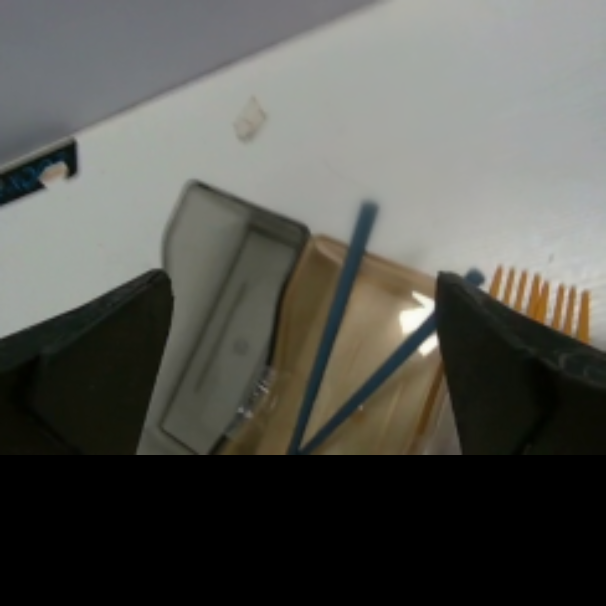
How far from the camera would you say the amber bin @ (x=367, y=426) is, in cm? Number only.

26.9

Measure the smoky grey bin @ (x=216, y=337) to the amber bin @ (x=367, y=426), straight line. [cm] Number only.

10.8

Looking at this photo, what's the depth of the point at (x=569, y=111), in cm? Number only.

26.9

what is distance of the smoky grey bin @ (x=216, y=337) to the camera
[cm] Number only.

31.6

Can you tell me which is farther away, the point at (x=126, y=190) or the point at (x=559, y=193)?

point at (x=126, y=190)

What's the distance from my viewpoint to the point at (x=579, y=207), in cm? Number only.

25.5

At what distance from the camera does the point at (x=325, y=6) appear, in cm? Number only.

33.1

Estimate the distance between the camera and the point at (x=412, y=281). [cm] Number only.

28.1

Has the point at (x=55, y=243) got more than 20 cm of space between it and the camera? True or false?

True.

